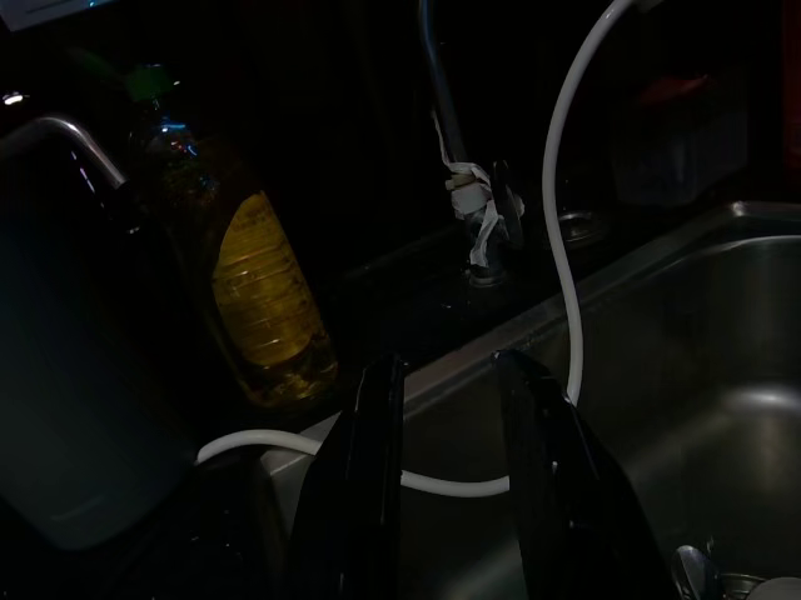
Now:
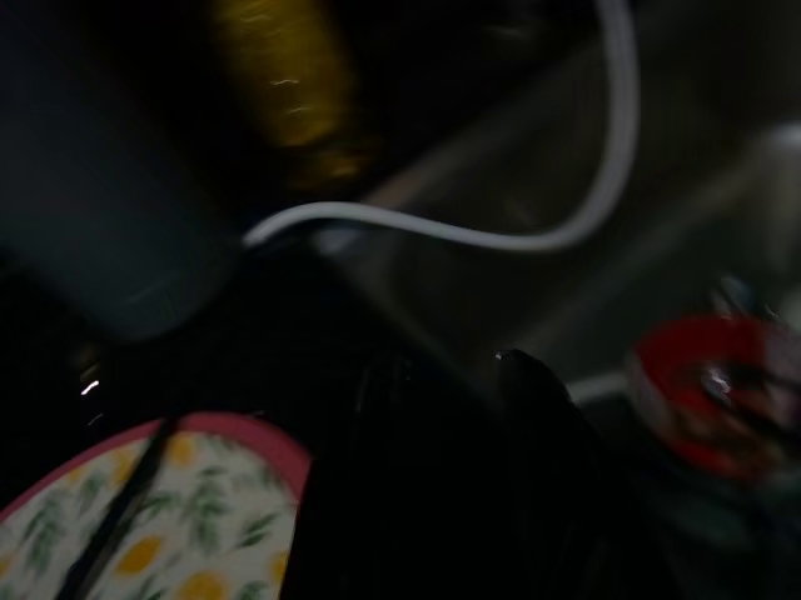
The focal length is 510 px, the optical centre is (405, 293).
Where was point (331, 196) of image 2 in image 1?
[284, 420]
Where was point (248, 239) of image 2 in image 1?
[201, 455]
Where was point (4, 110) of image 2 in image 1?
out of view
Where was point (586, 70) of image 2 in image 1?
[542, 326]
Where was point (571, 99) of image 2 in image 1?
[525, 351]
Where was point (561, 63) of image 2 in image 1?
[519, 317]
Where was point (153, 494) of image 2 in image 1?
out of view
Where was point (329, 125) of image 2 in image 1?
[295, 355]
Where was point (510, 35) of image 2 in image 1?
[480, 282]
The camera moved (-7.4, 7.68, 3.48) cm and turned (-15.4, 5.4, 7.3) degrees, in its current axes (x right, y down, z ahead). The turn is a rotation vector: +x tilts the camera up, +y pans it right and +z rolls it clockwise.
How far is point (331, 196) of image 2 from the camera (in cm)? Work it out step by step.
Match in image 1: (284, 420)
Lens distortion: small
With the camera's turn undone = (284, 420) rotated by (15.4, -5.4, -7.3) degrees = (245, 299)
Shift in y = 299 − 196 = 103 px
Pixels from centre = 299 − 293 = 6 px
Depth = (focal length × move down − pixels from centre × move ahead) / shift = (510 × 7.68 − 6 × 3.48) / 103 = (3916.8 − 20.88) / 103 = 3895.92 / 103 = 37.8 cm
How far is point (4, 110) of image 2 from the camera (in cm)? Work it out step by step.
Match in image 1: out of view, so can't triangulate
Estimated depth ≈ 22.3 cm
